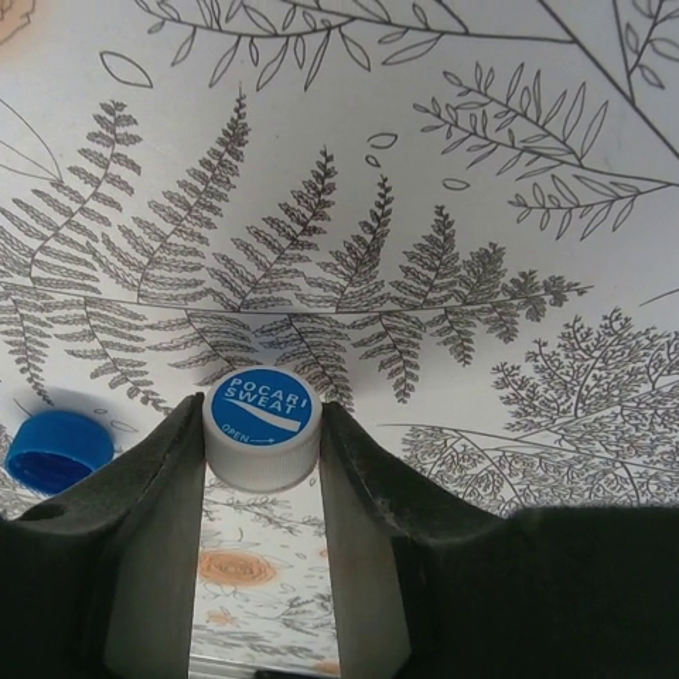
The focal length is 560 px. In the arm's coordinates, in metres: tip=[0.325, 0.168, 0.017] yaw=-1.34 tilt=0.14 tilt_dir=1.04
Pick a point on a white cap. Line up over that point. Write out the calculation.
White cap: pixel (262, 410)
Going straight down, the gripper lands at: (263, 408)
Offset right in the image ≈ 0.002 m
Offset up in the image ≈ 0.017 m
Image right, in the arm's axes = (cos(yaw), sin(yaw)) = (cos(-1.34), sin(-1.34)) = (0.229, -0.973)
Image up, in the arm's axes = (-sin(yaw), cos(yaw)) = (0.973, 0.229)
Move = offset right × image right + offset up × image up = 0.002 × (0.229, -0.973) + 0.017 × (0.973, 0.229) = (0.017, 0.002) m
Target = tip + move = (0.325, 0.168) + (0.017, 0.002) = (0.342, 0.170) m
Distance to move = √(0.017² + 0.002²) = 0.017 m
Lined up to begin with (within 0.02 m)? 0.017 < 0.02, so yes
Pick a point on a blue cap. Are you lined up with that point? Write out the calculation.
Blue cap: pixel (58, 446)
Going straight down, the gripper lands at: (263, 408)
Offset right in the image ≈ -0.060 m
Offset up in the image ≈ -0.018 m
Image right, in the arm's axes = (cos(yaw), sin(yaw)) = (cos(-1.34), sin(-1.34)) = (0.229, -0.973)
Image up, in the arm's axes = (-sin(yaw), cos(yaw)) = (0.973, 0.229)
Move = offset right × image right + offset up × image up = -0.060 × (0.229, -0.973) + (-0.018) × (0.973, 0.229) = (-0.031, 0.054) m
Target = tip + move = (0.325, 0.168) + (-0.031, 0.054) = (0.294, 0.222) m
Distance to move = √((-0.031)² + 0.054²) = 0.062 m
Lined up (within 0.02 m)? 0.062 ≥ 0.02, so no
